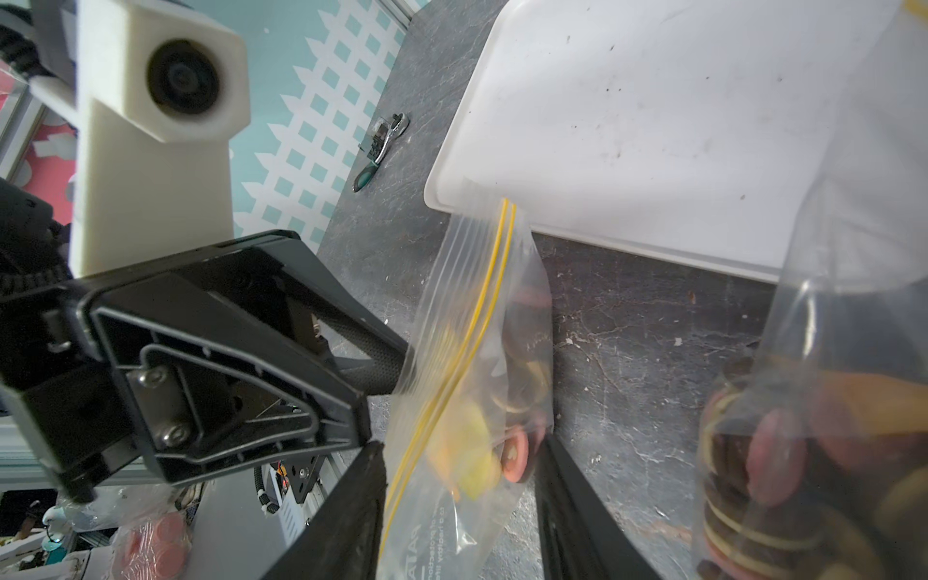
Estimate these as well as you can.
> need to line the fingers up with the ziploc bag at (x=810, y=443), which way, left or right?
right
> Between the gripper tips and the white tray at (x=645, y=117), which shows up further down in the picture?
the gripper tips
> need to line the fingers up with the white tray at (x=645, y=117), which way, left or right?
right
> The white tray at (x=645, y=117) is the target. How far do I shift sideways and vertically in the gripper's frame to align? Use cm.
right 13.5 / up 8.1
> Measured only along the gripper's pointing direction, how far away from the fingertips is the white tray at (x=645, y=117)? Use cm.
19.8
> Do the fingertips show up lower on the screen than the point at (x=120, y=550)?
no
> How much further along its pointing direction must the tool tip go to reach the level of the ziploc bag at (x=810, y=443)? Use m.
0.009
